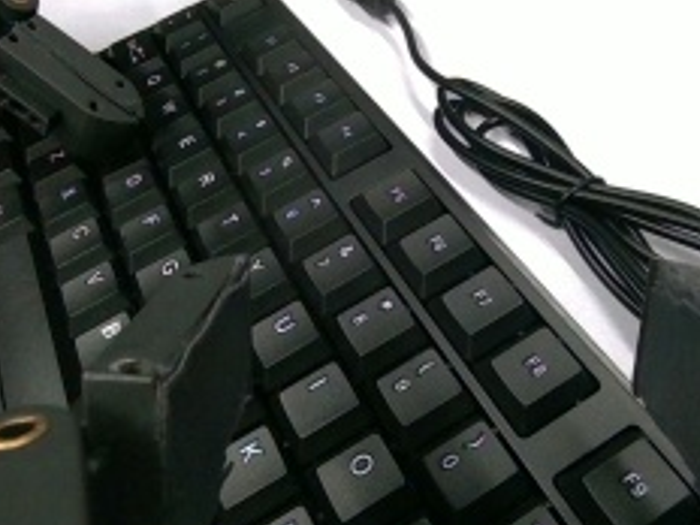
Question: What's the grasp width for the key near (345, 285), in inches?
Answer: 0.6 inches.

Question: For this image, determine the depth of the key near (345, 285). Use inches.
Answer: 6.0 inches.

